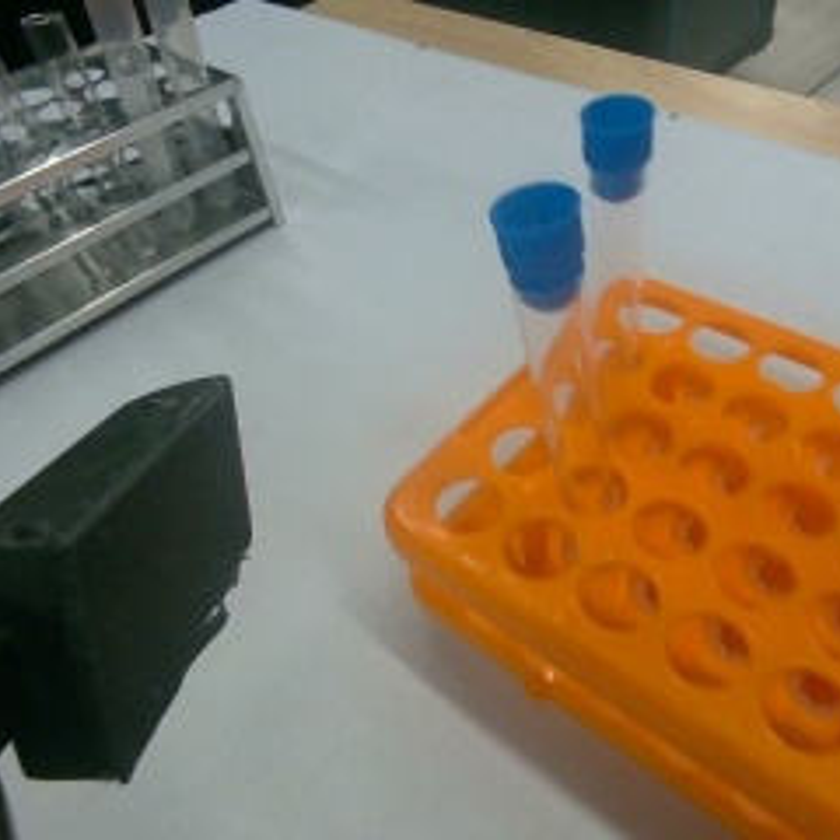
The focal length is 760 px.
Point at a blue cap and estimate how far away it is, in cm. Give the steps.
Location: (617, 117)
Edge pixels: (617, 96), (617, 201)
Span in the image = 201 − 96 = 105 px
True span ≈ 2.2 cm
Distance = focal length × true span / span in the image = 760 × 2.2 / 105 = 15.9 cm
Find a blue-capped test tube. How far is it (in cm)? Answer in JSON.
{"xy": [533, 215], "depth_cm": 13.7}
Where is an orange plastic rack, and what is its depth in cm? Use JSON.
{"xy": [708, 614], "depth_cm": 16.8}
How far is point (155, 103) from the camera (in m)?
0.311
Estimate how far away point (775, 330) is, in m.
0.228
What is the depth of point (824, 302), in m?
0.310
